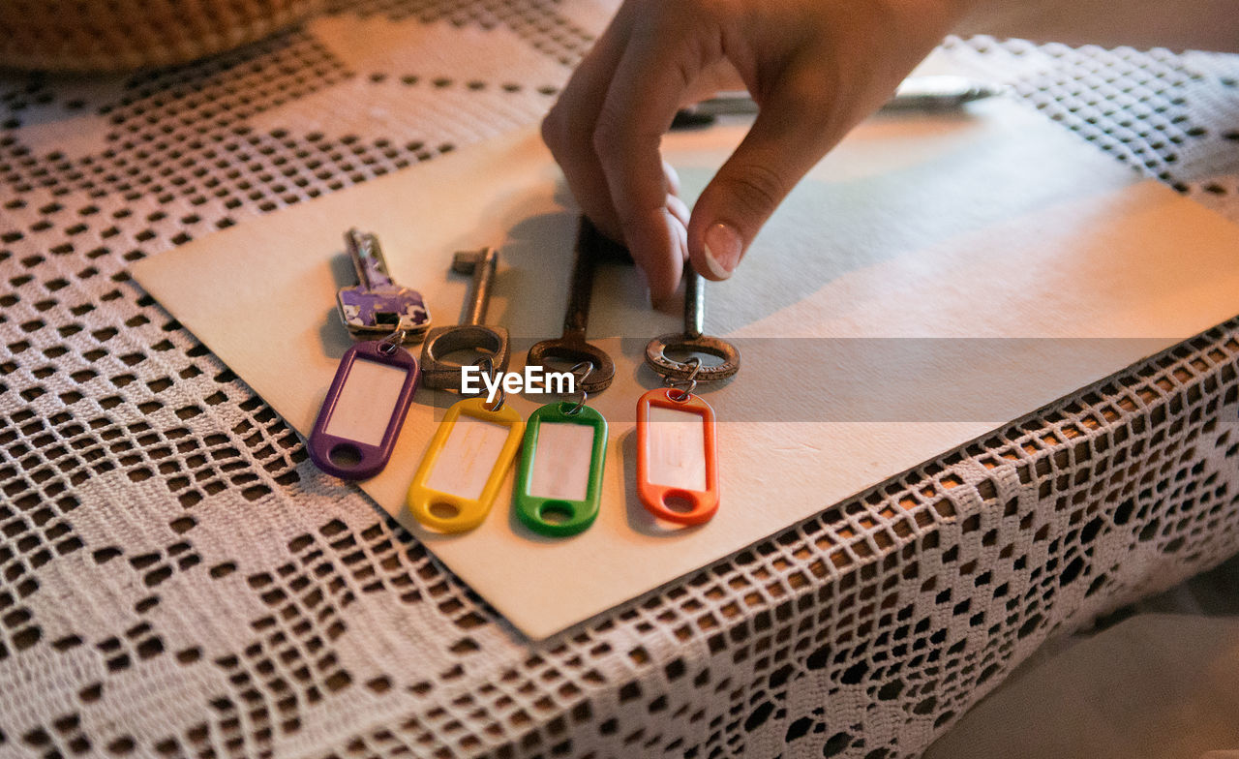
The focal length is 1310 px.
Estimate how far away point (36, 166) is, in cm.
51.9
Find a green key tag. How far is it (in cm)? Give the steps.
Location: (561, 469)
Opposite edges: (550, 536), (571, 402)
Size in pixels = √((571 - 550)² + (536 - 402)²) = 136 px
Physical size ≈ 4.0 cm
Depth = focal length · physical size / size in pixels = 1310 · 4.0 / 136 = 38.5 cm
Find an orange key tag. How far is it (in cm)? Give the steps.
Location: (677, 457)
Opposite edges: (668, 387), (685, 524)
Size in pixels = √((685 - 668)² + (524 - 387)²) = 138 px
Physical size ≈ 4.1 cm
Depth = focal length · physical size / size in pixels = 1310 · 4.1 / 138 = 38.9 cm
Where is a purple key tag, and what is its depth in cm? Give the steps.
Location: (363, 409)
Opposite edges: (335, 475), (394, 341)
Size in pixels = √((394 - 335)² + (475 - 341)²) = 146 px
Physical size ≈ 4.5 cm
Depth = focal length · physical size / size in pixels = 1310 · 4.5 / 146 = 40.4 cm
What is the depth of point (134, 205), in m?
0.500
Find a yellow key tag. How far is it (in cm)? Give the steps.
Location: (465, 466)
Opposite edges: (430, 526), (500, 406)
Size in pixels = √((500 - 430)² + (526 - 406)²) = 139 px
Physical size ≈ 4.1 cm
Depth = focal length · physical size / size in pixels = 1310 · 4.1 / 139 = 38.6 cm
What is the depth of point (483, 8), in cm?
64.1
